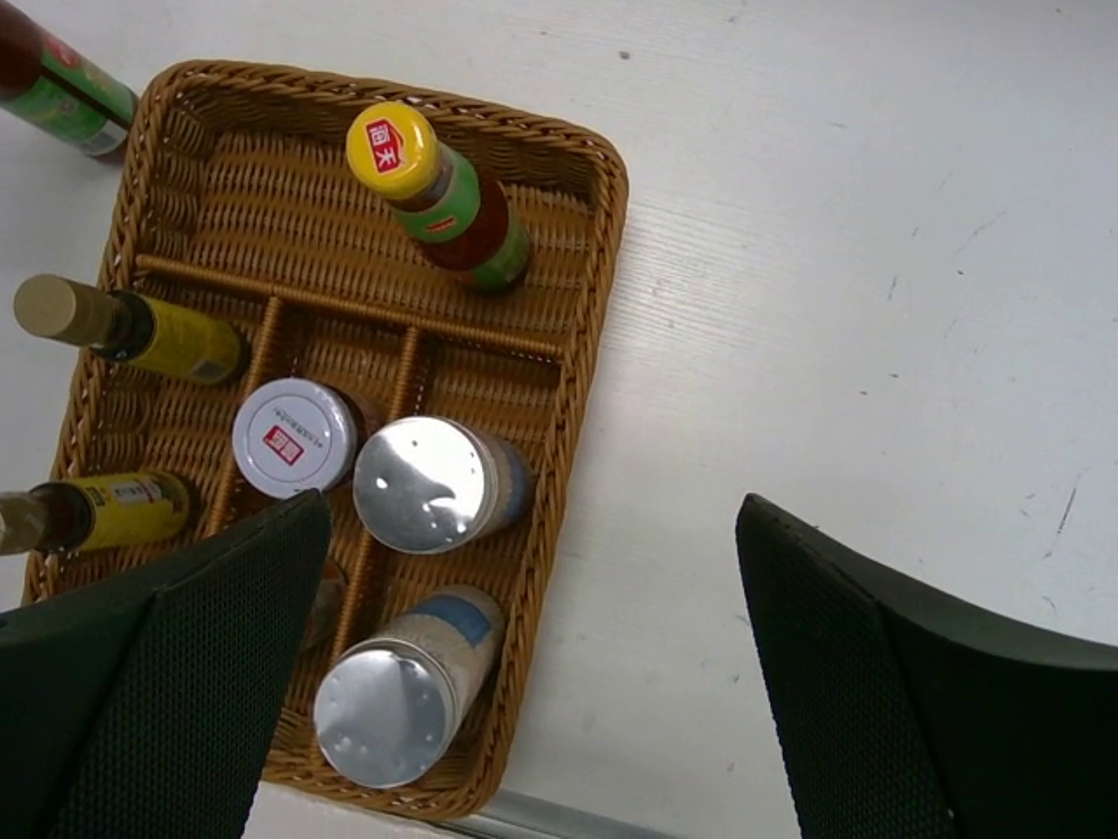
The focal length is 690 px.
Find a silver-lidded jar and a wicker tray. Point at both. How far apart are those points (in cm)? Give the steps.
Silver-lidded jar: pixel (441, 485), depth ≈ 28.1 cm
Wicker tray: pixel (247, 226), depth ≈ 44.9 cm
Offset across the image ≈ 22.3 cm
Depth offset = 44.9 − 28.1 = 16.8 cm
Straight-line distance = √(offset across the image² + depth offset²) = √(22.3² + 16.8²) = 27.9 cm
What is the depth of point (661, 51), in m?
0.44
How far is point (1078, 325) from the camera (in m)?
0.42
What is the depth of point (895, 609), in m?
0.08
